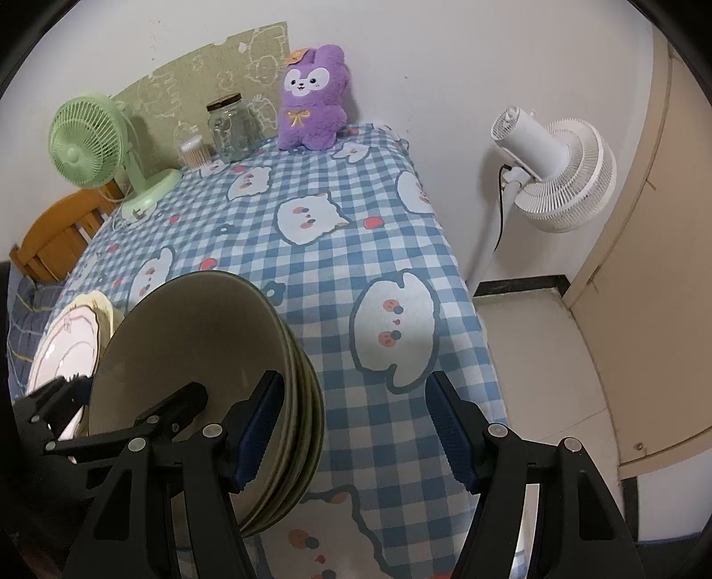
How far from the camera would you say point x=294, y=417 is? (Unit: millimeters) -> 87 mm
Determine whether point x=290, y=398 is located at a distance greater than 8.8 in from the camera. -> No
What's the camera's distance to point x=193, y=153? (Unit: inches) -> 17.3 in
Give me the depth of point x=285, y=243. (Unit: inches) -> 11.3 in
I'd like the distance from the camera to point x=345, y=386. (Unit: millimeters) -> 190 mm
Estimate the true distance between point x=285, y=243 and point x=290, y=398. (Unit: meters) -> 0.227 m
